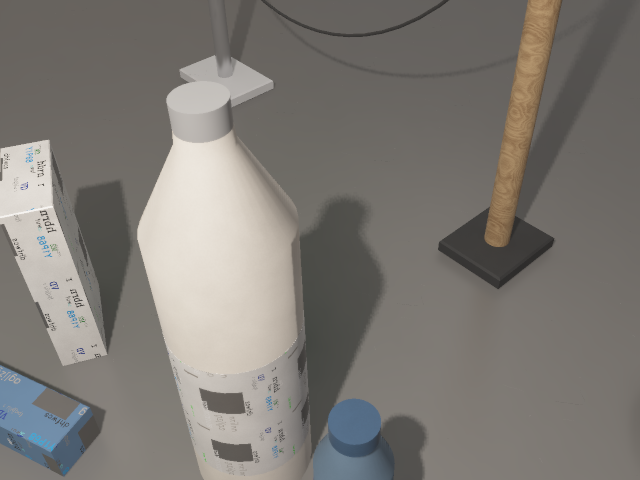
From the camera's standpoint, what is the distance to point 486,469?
0.519m

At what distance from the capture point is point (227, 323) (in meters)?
0.370

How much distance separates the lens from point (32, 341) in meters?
0.621

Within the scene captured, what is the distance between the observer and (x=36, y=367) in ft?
1.967

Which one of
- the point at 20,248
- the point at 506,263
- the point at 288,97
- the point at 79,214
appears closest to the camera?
the point at 20,248

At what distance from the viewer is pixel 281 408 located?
44.0 centimetres

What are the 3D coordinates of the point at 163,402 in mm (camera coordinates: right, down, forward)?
(-129, 134, 570)

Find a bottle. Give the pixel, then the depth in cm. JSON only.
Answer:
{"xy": [229, 294], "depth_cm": 35.5}

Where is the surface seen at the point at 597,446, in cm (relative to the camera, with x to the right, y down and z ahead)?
(21.3, 15.9, 53.1)

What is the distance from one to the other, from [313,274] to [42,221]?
267mm

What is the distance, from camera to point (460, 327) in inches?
24.49

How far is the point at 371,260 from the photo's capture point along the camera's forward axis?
0.689 metres

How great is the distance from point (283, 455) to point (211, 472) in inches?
2.21

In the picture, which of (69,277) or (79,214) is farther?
(79,214)

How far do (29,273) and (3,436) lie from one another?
126 mm

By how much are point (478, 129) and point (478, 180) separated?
105 millimetres

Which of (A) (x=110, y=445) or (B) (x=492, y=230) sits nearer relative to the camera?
(A) (x=110, y=445)

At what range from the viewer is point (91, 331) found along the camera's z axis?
1.913 feet
